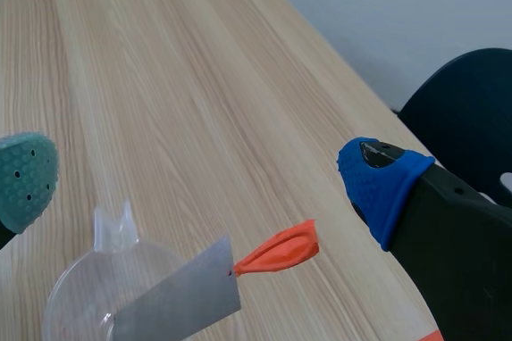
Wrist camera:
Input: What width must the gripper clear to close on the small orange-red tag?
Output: 0.6 inches
